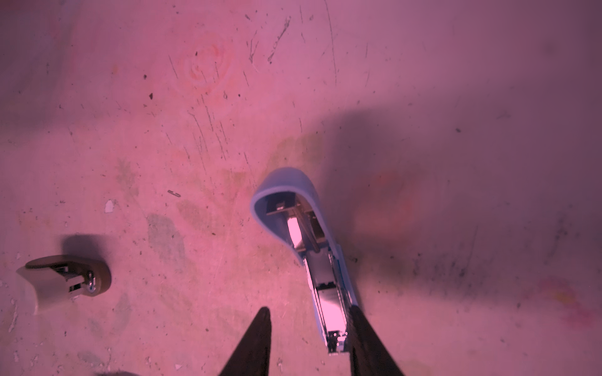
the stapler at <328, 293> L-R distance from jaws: right by 14 millimetres
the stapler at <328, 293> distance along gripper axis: 22 millimetres
